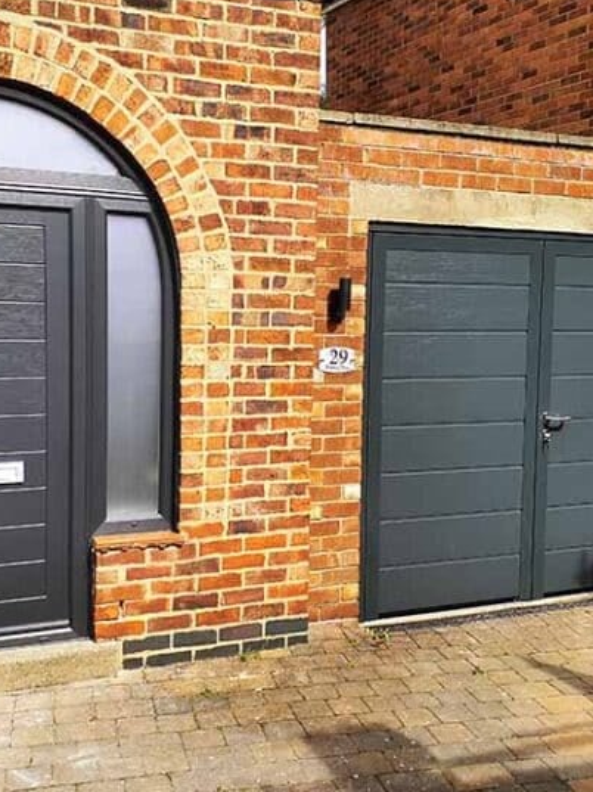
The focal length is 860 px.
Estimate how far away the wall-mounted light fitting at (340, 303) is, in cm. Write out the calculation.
Endpoints: (340, 277), (337, 327)
Actual size ≈ 26.1 cm
Size in the image = √((340 - 337)² + (327 - 277)²) = 50 px
Depth = focal length · actual size / size in the image = 860 · 26.1 / 50 = 448.9 cm
